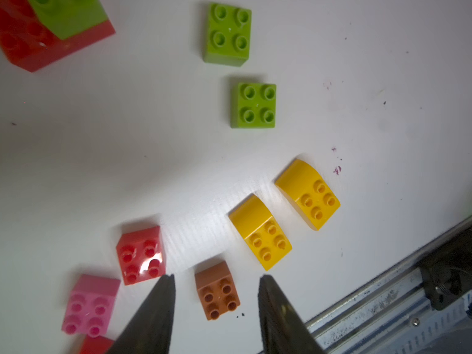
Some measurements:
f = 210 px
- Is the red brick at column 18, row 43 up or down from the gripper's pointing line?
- up
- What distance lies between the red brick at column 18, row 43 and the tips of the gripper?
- 17.2 centimeters
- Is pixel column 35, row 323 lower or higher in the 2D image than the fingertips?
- lower
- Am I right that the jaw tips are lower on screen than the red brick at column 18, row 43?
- yes
